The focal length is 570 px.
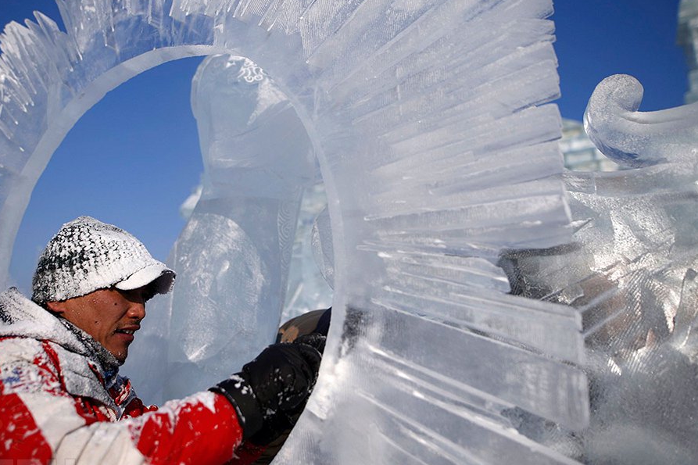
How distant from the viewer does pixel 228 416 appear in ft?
3.63

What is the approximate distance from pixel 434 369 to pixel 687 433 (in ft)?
1.88

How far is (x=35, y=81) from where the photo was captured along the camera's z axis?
1941 mm

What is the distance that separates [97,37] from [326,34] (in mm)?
985

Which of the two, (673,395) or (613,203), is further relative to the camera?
(613,203)

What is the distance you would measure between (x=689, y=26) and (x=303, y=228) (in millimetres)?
8856

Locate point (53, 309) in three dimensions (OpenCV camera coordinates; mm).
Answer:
(-754, 197, 1428)

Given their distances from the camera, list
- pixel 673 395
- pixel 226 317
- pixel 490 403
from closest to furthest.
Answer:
pixel 490 403 → pixel 673 395 → pixel 226 317

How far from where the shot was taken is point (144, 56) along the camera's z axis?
5.64ft

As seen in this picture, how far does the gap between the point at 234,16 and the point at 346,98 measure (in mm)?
436

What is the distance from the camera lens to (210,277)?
2474 millimetres

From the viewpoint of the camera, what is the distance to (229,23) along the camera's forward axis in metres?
1.43

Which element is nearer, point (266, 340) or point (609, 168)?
point (266, 340)

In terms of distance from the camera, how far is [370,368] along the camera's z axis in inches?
44.6

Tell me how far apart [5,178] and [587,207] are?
1886mm

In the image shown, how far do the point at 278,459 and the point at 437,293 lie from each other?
0.46m

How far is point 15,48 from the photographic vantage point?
1951 mm

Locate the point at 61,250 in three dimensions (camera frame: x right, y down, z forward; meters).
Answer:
(-0.74, 0.05, 1.43)

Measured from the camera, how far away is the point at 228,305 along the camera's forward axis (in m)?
2.47

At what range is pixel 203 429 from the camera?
1.06 m

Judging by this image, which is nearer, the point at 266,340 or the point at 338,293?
the point at 338,293

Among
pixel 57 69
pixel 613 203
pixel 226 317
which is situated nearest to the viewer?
pixel 613 203

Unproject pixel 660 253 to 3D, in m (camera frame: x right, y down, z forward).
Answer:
(0.74, 0.05, 1.42)
